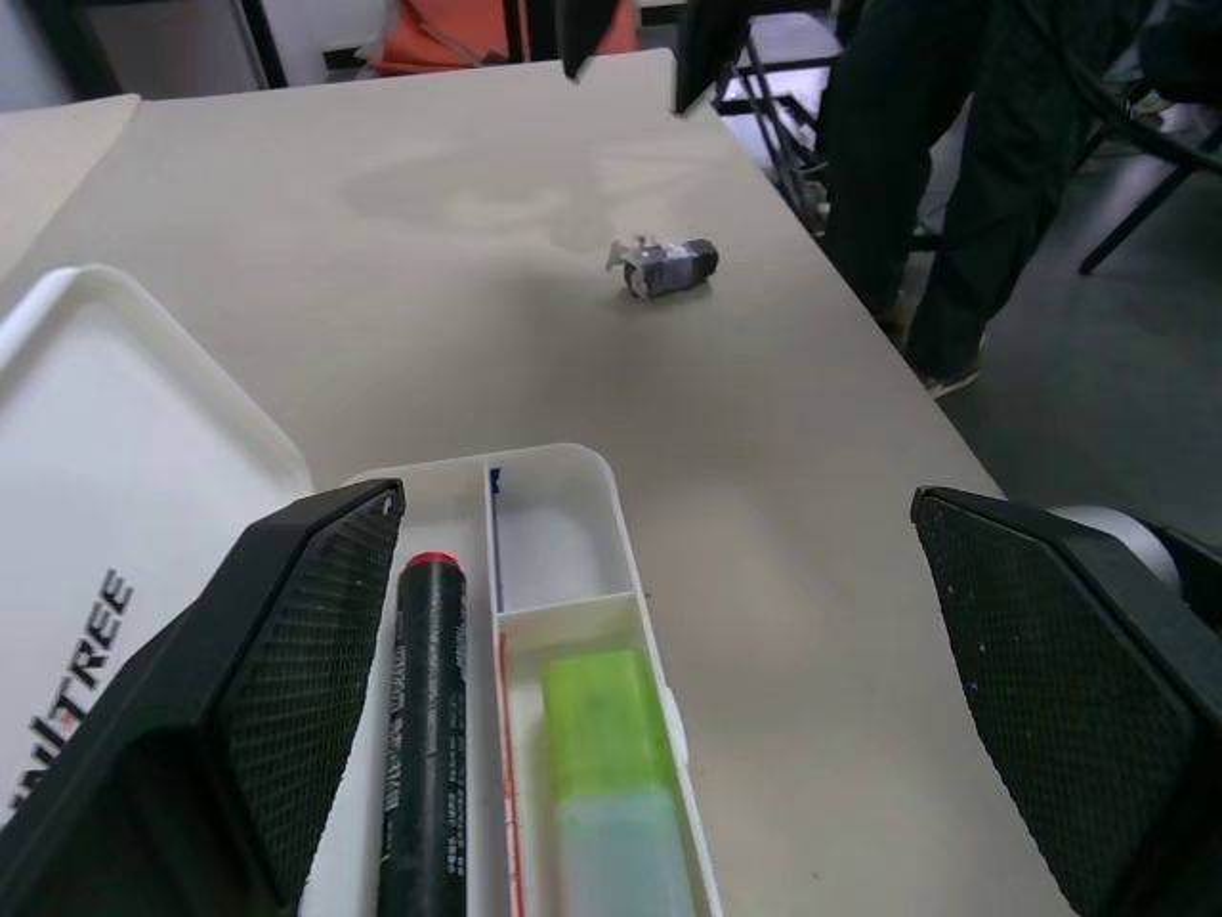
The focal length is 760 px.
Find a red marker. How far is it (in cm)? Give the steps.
Pixel: (434, 744)
Opposite edges: (388, 734), (464, 734)
Apparent span = 464 - 388 = 76 px
Actual span: about 1.9 cm
Distance from the camera = focal length * actual span / apparent span = 760 * 1.9 / 76 = 19.0 cm
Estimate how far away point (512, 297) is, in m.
0.349
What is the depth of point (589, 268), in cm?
36.6
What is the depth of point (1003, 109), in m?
0.936
